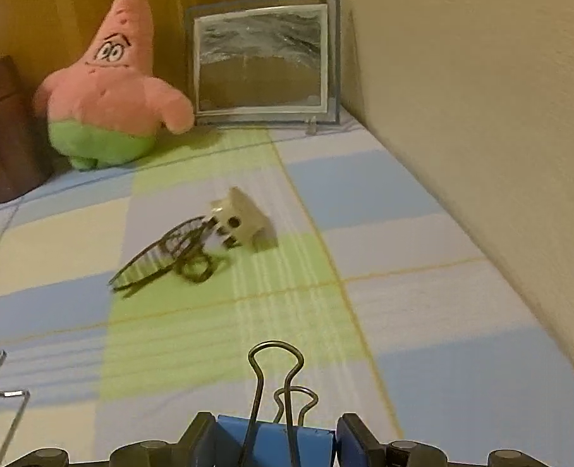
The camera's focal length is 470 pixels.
Relative to the camera, the spot at (442, 185) sits at a depth of 41.6 centimetres.
Looking through the camera, the spot at (182, 376) is about 27.9 centimetres away.
Measured point to point, the spot at (64, 301) and the spot at (43, 419) are 12.3 centimetres apart.
The straight-line distance between the spot at (442, 185) and the spot at (464, 228) is 5.1 centimetres.
Looking at the spot at (464, 228) and the spot at (415, 395), the one further back is the spot at (464, 228).
Relative to the camera, the spot at (64, 301) sits at a depth of 36.0 centimetres.
Of the two, the spot at (43, 419) and the spot at (238, 72), the one nearest the camera is the spot at (43, 419).
The direct distance between the spot at (238, 72) and the spot at (415, 395) works out to 48.7 centimetres.
